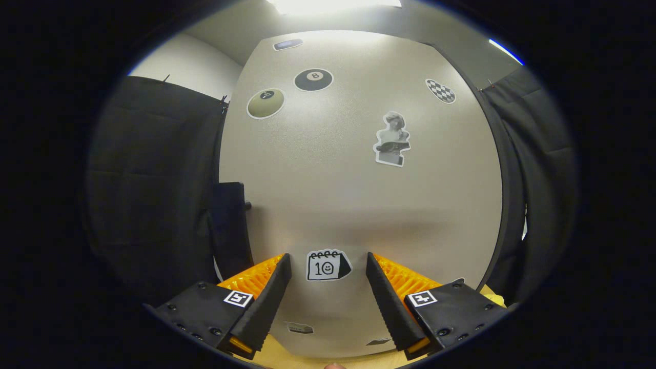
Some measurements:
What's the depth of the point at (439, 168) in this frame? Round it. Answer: around 6 inches
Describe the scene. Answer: A wide-angle view shows a gripper with black and orange fingers in front of a large, pale grey door-like panel. Several stickers are scattered over the panel, and dark fabric hangs on both sides. A bright light shines from the ceiling above.
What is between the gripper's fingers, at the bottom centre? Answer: A calendar-style sticker
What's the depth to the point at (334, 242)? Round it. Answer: around 6 inches
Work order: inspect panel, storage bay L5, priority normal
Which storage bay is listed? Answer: L5
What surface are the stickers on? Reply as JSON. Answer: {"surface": "pale grey door-like panel"}
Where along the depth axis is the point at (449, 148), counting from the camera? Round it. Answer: around 6 inches
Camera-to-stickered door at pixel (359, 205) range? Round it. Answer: around 6 inches
